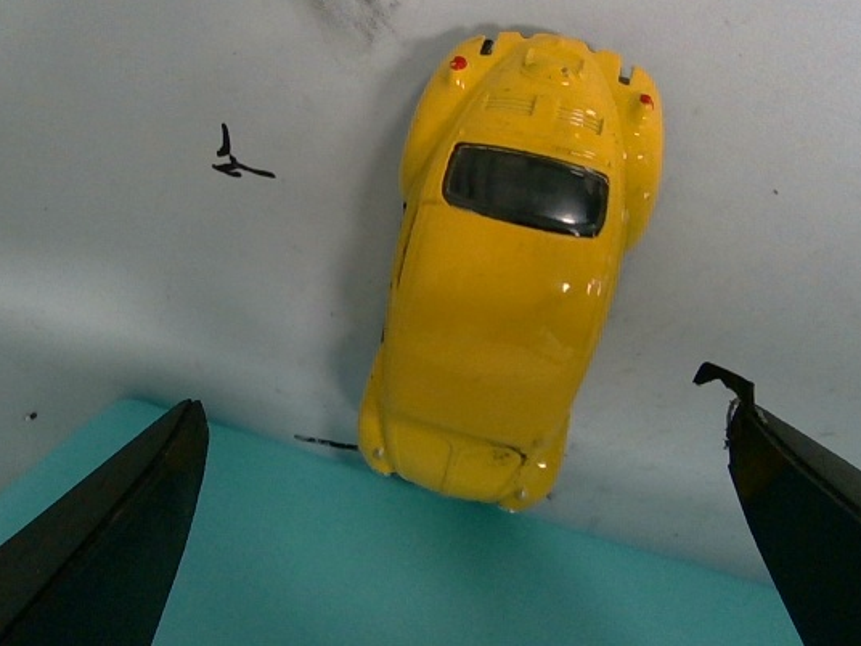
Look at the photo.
Query: distance camera the toy at column 530, row 167
Result: 4.0 inches
Query: In this wrist-cam shot, is the toy at column 530, row 167 on the left or the right side of the fingers?
Result: right
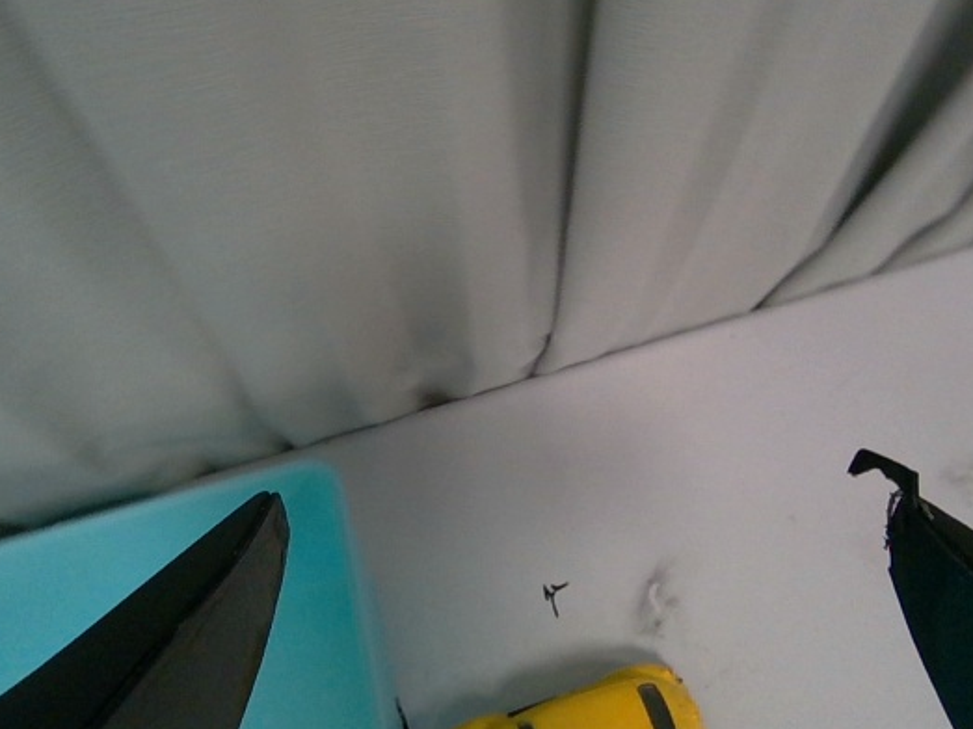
Query: distance camera the toy
Result: 10.7 inches
Query: In this wrist-cam shot, is the toy on the left or the right side of the fingers?
Result: right
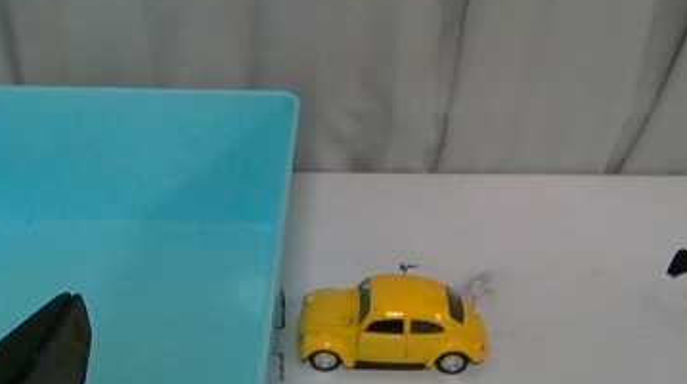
Query: distance camera the toy at column 398, row 320
Result: 16.1 inches
Query: In this wrist-cam shot, is the toy at column 398, row 320 on the left or the right side of the fingers?
Result: right
